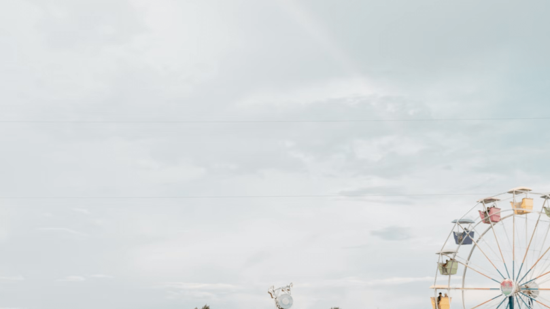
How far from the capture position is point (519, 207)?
43452 millimetres

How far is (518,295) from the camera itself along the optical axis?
41.7 metres

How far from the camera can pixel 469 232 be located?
45437mm

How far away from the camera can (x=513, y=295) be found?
1647 inches
